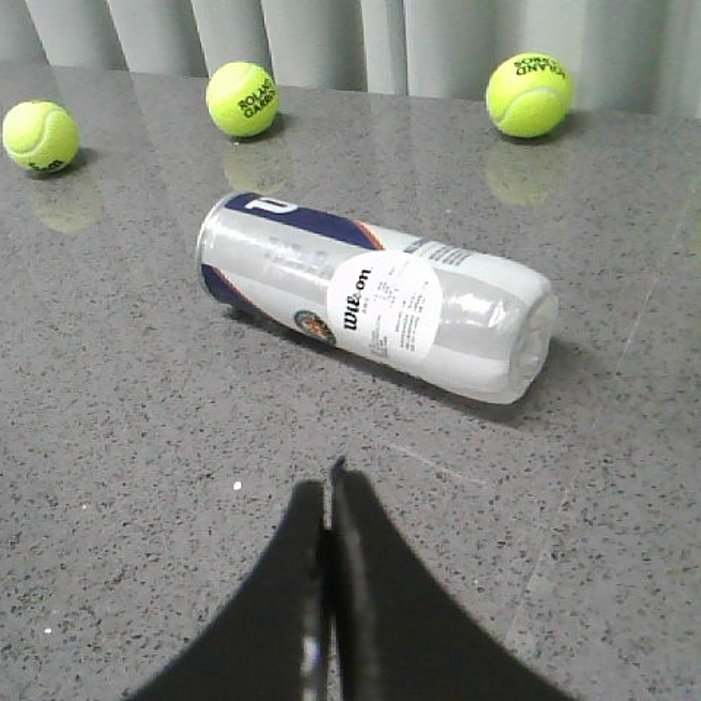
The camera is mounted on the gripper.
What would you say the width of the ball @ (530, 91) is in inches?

About 2.7 in.

